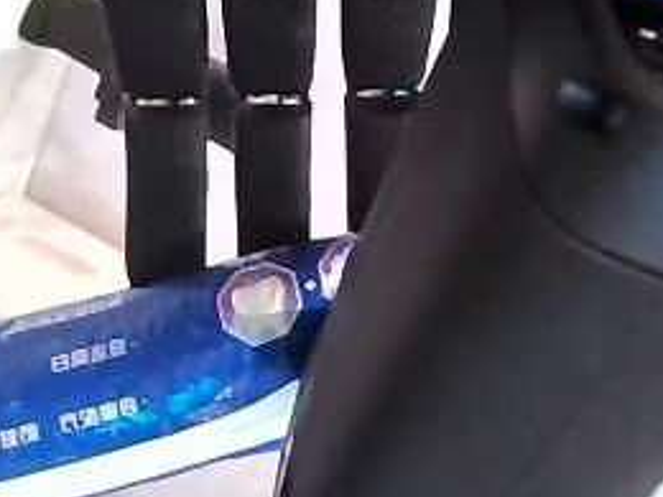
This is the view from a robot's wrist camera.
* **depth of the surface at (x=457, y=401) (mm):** 63
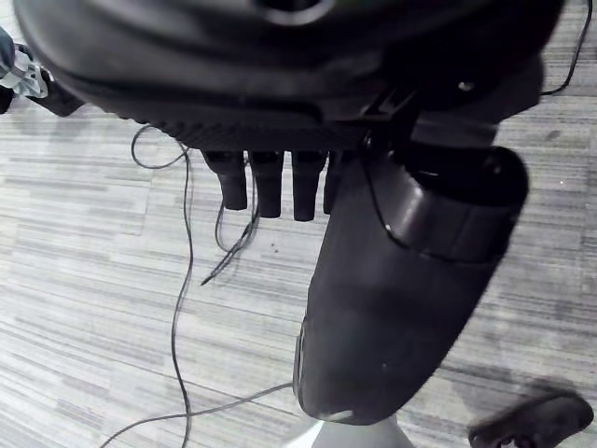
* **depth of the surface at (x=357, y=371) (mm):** 97
